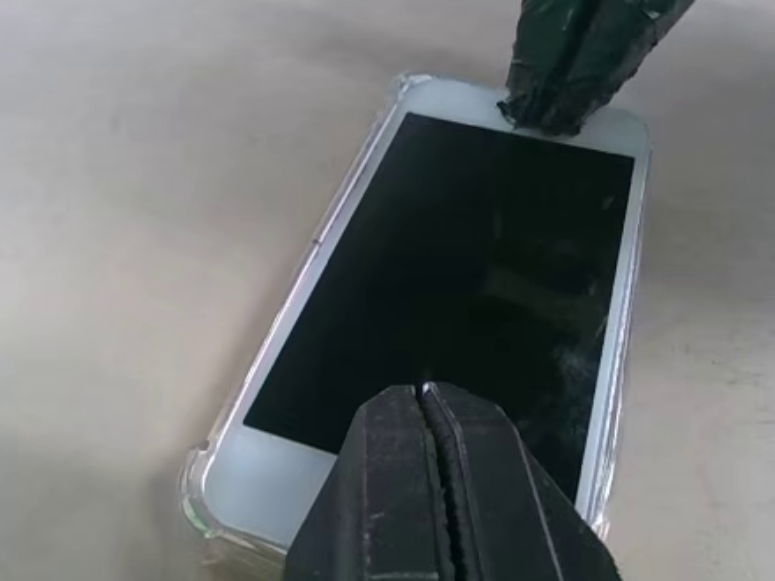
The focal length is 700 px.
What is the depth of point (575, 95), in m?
0.132
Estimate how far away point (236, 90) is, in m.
0.167
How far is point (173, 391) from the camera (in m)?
0.119
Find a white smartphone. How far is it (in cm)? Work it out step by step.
Pixel: (471, 263)
Edges: (279, 314), (622, 356)
Apparent span = √((622 - 279)² + (356 - 314)²) = 346 px
True span ≈ 5.9 cm
Depth = focal length · true span / apparent span = 700 · 5.9 / 346 = 11.9 cm
